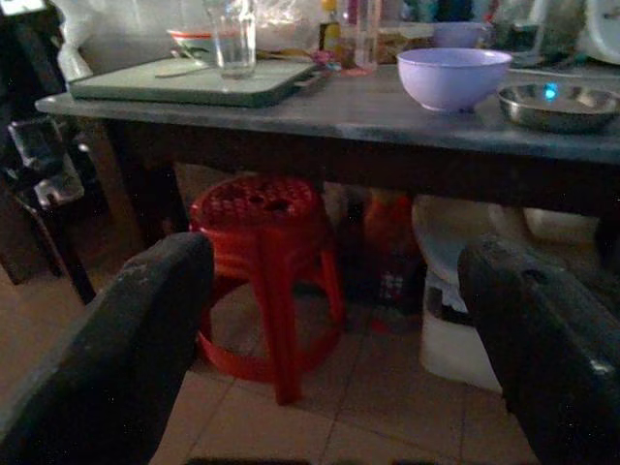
Operator: Is the surface at (410, 361) located more distant from the camera compared to the surface at (489, 353)?
a: No b: Yes
Robot: b: Yes
Operator: The surface at (551, 93) or the surface at (347, 308), farther from camera?
a: the surface at (347, 308) b: the surface at (551, 93)
Robot: a: the surface at (347, 308)
Operator: closer one? the surface at (578, 247) / the surface at (222, 27)
a: the surface at (578, 247) b: the surface at (222, 27)
Robot: b: the surface at (222, 27)
Operator: how far between the surface at (578, 247) and the surface at (551, 93)
a: 51.6 centimeters b: 23.6 centimeters
Robot: a: 51.6 centimeters
Operator: Does the gap between the lens and the surface at (355, 436) exceed 30 centimeters?
a: No b: Yes
Robot: b: Yes
Operator: distance from the surface at (222, 27) to the surface at (347, 308)?
a: 80.8 centimeters b: 135.6 centimeters
Robot: a: 80.8 centimeters
